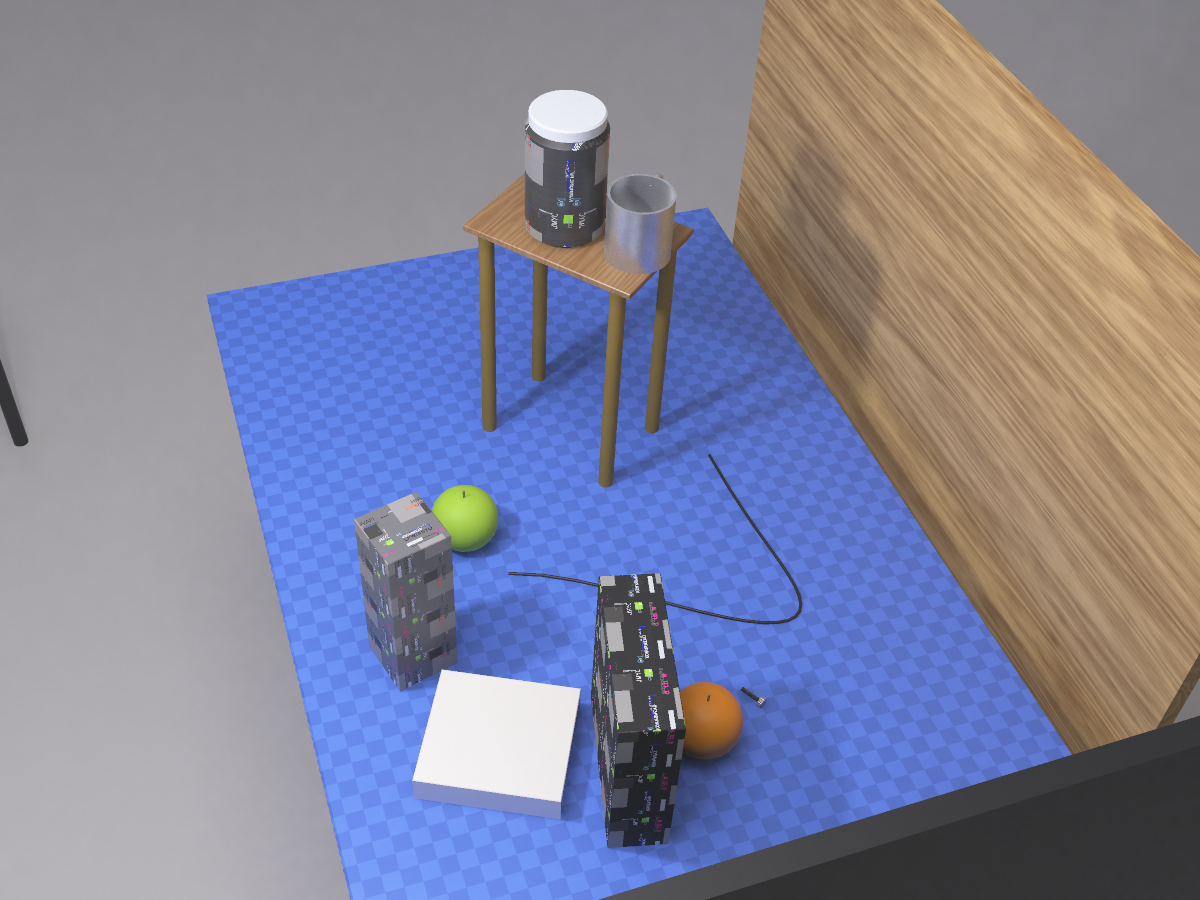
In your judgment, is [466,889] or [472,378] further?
[472,378]

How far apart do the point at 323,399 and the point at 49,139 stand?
6.983 ft

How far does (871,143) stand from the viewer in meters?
1.716

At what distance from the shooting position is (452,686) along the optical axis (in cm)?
145.0

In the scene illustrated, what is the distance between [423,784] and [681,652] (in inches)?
12.80

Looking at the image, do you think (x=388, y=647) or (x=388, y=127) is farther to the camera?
(x=388, y=127)

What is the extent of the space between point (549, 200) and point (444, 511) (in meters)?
0.368

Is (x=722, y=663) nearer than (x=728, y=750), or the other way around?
(x=728, y=750)

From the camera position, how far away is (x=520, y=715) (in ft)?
4.688

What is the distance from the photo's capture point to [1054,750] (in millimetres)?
1468

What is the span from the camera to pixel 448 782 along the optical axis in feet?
4.499

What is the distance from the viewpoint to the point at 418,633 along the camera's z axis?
4.710 feet

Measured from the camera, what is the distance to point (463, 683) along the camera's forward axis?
1.453m

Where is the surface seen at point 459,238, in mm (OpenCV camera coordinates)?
(-330, -497, 3303)

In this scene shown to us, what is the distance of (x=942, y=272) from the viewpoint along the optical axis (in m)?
1.620

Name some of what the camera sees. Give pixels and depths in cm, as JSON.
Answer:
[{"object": "mug", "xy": [638, 231], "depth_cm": 145.9}]

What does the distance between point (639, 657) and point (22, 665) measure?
1534 millimetres

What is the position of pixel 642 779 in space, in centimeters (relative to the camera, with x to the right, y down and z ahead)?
(3.9, 30.0, 128.2)
